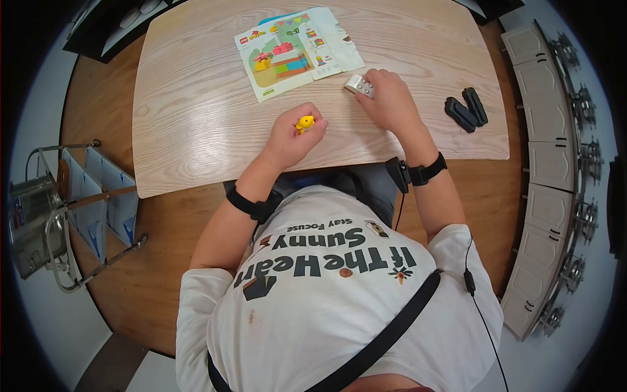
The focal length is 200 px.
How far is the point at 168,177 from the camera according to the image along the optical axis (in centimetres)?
37.0

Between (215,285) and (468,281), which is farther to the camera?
(215,285)

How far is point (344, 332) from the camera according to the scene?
0.16 meters

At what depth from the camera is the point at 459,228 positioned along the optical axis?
0.29m

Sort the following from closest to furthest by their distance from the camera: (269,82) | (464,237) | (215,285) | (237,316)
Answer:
(237,316) < (215,285) < (464,237) < (269,82)

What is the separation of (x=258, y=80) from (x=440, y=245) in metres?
0.46

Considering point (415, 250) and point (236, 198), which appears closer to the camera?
point (415, 250)

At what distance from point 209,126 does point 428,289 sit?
1.537 ft

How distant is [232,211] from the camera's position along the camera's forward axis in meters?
0.30

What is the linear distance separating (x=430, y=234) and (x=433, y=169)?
0.14m

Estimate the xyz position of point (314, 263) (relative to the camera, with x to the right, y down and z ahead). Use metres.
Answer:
(-0.003, 0.067, 0.235)

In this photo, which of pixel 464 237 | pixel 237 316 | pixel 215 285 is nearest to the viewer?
pixel 237 316

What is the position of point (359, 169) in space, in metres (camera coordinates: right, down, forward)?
(0.132, -0.116, 0.600)

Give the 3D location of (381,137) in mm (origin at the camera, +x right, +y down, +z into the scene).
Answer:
(135, -145, 385)

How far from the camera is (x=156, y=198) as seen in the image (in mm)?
1142

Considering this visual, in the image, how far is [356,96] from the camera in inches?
13.30

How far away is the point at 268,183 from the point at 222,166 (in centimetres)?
13.1

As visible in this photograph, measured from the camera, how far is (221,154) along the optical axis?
0.37m

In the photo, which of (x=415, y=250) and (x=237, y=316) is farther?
(x=415, y=250)

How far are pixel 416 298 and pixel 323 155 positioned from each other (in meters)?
0.30

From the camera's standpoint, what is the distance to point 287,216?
343 millimetres

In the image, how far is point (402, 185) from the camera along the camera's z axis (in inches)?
14.18

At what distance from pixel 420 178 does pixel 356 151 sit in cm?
13.9
